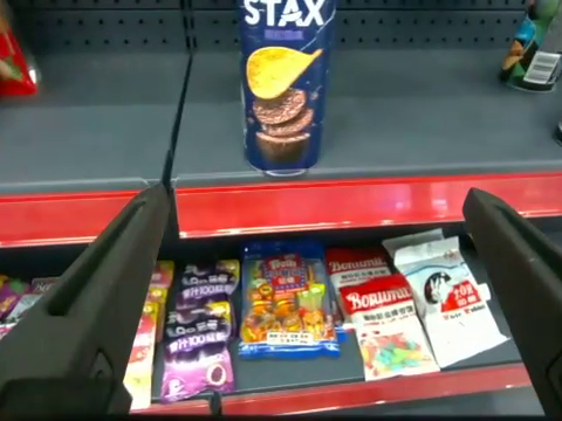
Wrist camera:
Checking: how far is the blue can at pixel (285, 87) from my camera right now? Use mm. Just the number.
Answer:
262
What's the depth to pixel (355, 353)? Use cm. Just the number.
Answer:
62.6
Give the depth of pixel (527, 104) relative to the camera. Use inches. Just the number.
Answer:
16.3
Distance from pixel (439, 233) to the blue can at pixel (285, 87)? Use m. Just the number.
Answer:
0.638
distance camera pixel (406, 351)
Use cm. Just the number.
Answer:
62.3
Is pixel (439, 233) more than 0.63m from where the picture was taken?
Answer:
Yes.
